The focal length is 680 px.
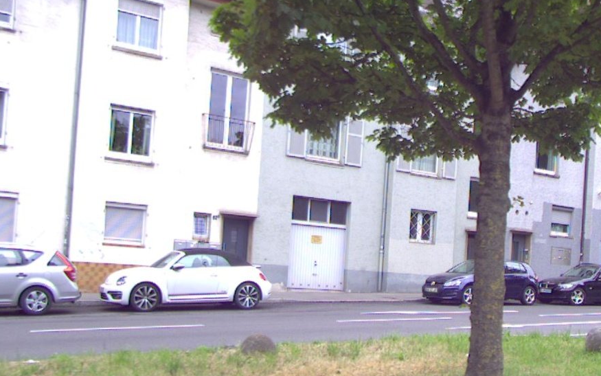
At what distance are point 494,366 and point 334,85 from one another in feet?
10.5

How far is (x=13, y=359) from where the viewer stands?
304 inches

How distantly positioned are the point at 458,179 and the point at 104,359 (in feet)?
65.1

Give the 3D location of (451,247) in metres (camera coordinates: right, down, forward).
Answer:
(5.78, 2.17, 25.35)

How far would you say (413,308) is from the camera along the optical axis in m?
16.3

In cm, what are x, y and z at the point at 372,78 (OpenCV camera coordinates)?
(72, -103, 673)

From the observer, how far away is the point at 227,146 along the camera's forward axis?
21.6 m

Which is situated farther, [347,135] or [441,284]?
[347,135]

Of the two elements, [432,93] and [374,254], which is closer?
[432,93]

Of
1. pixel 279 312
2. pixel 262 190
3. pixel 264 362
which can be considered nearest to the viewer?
pixel 264 362

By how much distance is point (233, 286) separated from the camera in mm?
16962

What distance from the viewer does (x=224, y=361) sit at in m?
7.64

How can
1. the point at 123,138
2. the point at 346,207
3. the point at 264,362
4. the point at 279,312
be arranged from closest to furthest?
the point at 264,362 → the point at 279,312 → the point at 123,138 → the point at 346,207

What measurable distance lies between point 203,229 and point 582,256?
16574mm

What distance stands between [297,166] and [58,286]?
9.60 metres

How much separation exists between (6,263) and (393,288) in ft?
41.8

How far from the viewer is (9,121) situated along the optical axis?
61.9 feet

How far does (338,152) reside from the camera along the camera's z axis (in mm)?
23432

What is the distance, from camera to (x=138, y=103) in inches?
794

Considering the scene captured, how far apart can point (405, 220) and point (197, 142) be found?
308 inches

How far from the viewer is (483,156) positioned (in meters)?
6.44

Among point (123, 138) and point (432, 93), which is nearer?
point (432, 93)

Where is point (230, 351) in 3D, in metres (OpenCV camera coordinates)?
(-0.83, 1.88, 8.02)
